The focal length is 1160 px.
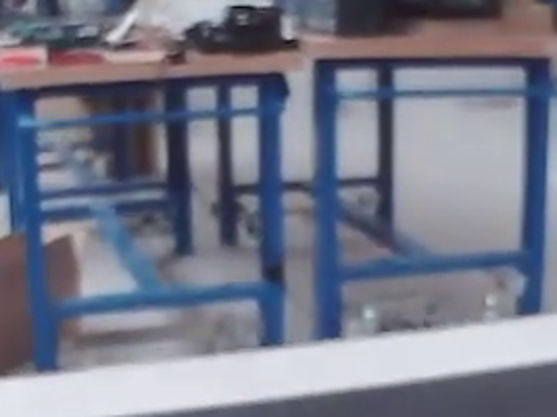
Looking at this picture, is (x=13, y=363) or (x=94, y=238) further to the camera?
(x=94, y=238)

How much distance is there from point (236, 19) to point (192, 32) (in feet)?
0.386

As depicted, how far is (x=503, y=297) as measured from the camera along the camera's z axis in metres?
3.501

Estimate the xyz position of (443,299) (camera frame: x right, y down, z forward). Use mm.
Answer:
(506, 277, 3520)

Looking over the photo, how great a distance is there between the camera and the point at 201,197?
5021 mm

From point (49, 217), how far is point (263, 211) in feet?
4.512

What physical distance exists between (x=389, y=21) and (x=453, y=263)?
2.353 feet

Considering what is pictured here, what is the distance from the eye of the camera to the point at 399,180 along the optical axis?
17.548ft

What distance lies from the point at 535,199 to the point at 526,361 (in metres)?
2.222

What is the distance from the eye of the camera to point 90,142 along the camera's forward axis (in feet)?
18.213

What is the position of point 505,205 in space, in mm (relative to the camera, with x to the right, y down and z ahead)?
(958, -20, 4810)

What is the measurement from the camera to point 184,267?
13.270 feet

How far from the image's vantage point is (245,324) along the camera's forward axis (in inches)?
136.25

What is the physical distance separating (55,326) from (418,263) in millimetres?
1031

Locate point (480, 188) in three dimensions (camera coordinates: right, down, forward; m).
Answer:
(0.915, -0.095, 5.182)

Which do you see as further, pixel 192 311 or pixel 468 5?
pixel 192 311

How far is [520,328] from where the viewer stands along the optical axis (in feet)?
3.968

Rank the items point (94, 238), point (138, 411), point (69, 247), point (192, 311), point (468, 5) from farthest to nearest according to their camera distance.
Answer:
point (94, 238), point (192, 311), point (69, 247), point (468, 5), point (138, 411)

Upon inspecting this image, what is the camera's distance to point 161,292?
122.87 inches

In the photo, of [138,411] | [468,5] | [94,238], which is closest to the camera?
[138,411]

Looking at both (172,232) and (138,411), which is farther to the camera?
(172,232)

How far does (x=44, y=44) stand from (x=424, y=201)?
2275 millimetres

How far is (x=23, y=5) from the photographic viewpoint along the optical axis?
16.326 ft
